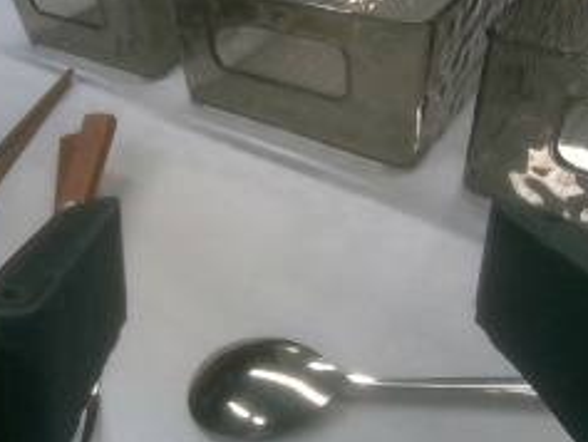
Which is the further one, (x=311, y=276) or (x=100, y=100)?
(x=100, y=100)

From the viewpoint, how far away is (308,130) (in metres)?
0.284

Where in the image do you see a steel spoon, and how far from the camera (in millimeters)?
(274, 388), 190 millimeters

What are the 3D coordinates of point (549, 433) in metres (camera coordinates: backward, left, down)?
(-0.177, -0.079, 0.066)

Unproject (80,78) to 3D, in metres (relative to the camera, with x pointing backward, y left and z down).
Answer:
(-0.363, 0.150, -0.100)

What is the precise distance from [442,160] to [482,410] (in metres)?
0.129

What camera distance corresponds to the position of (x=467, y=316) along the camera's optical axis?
0.687 feet

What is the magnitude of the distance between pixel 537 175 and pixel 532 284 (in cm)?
15.0

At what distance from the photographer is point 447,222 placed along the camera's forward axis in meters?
0.243

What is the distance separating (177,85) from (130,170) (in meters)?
0.087

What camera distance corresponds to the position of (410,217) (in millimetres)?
247

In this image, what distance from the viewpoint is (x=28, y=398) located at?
63mm

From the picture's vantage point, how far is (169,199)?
0.266 meters

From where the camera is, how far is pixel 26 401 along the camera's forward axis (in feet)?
0.206

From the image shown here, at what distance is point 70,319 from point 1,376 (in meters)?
0.011

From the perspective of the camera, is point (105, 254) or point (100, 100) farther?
point (100, 100)

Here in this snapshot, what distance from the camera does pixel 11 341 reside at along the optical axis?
0.197 ft

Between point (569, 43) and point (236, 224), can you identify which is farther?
point (569, 43)
